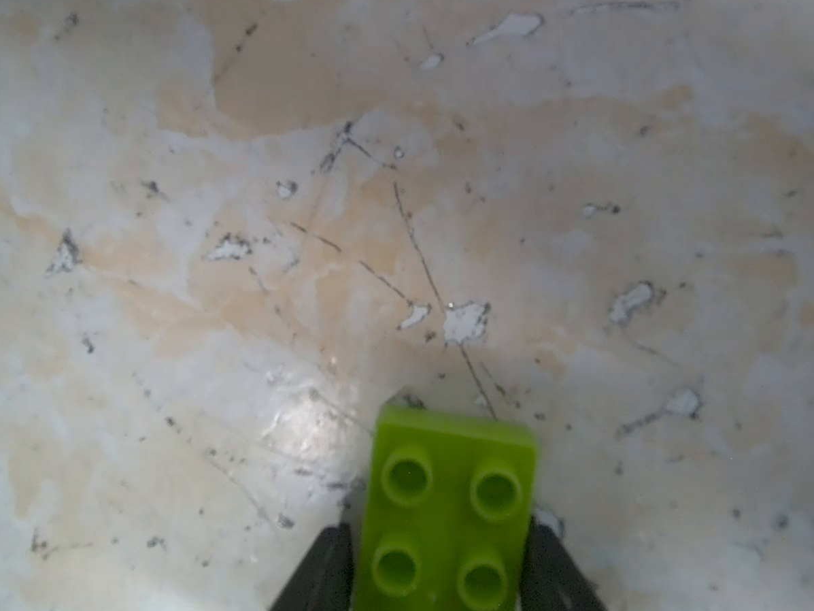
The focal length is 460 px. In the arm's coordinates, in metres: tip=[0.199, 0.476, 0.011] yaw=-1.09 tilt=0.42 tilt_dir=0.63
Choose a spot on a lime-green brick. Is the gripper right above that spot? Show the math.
Lime-green brick: pixel (448, 513)
Spot straight below the gripper: (421, 553)
Offset right in the picture ≈ 0.007 m
Offset up in the picture ≈ 0.015 m
Picture right, in the arm's axes = (cos(yaw), sin(yaw)) = (cos(-1.09), sin(-1.09)) = (0.462, -0.887)
Picture up, in the arm's axes = (-sin(yaw), cos(yaw)) = (0.887, 0.462)
Move = offset right × picture right + offset up × picture up = 0.007 × (0.462, -0.887) + 0.015 × (0.887, 0.462) = (0.017, 0.001) m
Target = tip + move = (0.199, 0.476) + (0.017, 0.001) = (0.216, 0.477) m
Length of the move = √(0.017² + 0.001²) = 0.017 m
Lined up (within 0.02 m)? 0.017 < 0.02, so yes
